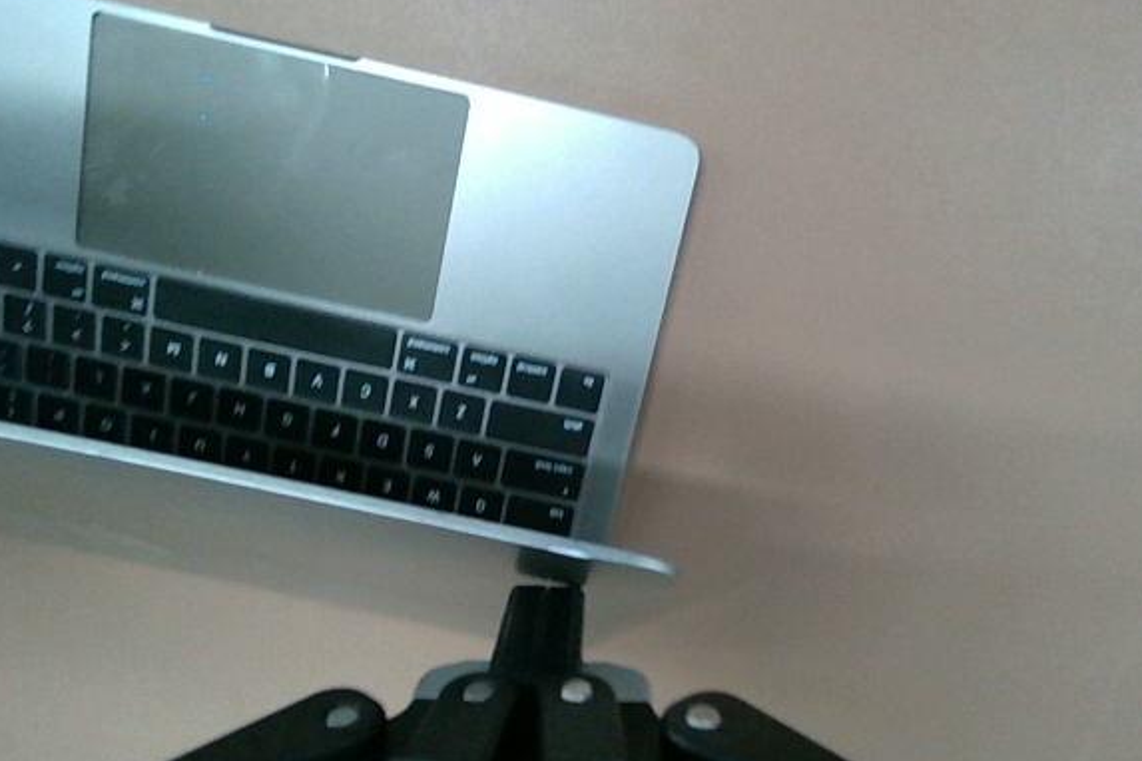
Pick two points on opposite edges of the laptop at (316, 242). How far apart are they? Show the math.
Physical span ≈ 15.2 cm
Edges: (263, 490), (357, 58)
Span in the image = √((357 − 263)² + (490 − 58)²) = 442 px
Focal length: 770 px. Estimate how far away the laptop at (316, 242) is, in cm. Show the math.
Depth = focal length × physical span ÷ span in the image = 770 × 15.2 ÷ 442 = 26.5 cm
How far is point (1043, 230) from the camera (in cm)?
28.9
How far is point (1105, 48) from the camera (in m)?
0.275
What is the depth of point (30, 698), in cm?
33.5
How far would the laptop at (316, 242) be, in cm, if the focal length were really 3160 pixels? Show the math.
Depth = focal length × physical span ÷ span in the image = 3160 × 15.2 ÷ 442 = 108.7 cm
